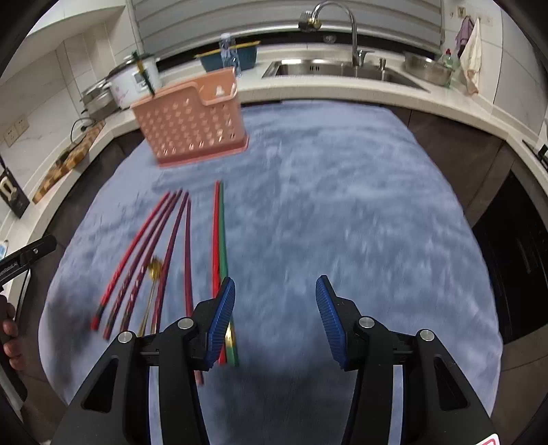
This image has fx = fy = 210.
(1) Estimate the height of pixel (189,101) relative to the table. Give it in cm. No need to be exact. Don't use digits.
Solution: eleven centimetres
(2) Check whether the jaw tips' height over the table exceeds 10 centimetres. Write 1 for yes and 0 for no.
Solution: 0
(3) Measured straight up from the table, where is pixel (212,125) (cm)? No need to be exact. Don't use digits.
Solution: six centimetres
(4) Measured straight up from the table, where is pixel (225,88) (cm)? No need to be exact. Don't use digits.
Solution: ten centimetres
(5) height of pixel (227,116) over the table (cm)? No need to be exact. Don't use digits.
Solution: six centimetres
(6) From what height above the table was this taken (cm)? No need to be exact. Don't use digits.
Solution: eighteen centimetres
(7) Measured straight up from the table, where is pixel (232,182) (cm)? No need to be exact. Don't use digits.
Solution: zero centimetres
